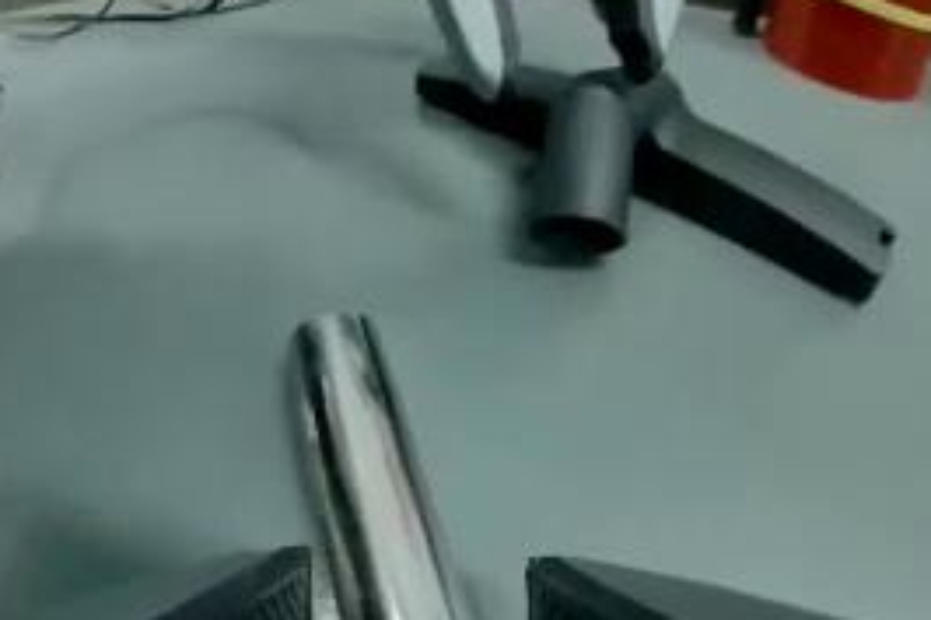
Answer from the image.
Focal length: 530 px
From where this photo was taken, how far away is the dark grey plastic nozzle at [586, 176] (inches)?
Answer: 7.7
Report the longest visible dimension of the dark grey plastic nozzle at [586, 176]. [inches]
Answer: 3.1
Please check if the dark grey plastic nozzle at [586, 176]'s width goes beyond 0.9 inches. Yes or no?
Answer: Yes.
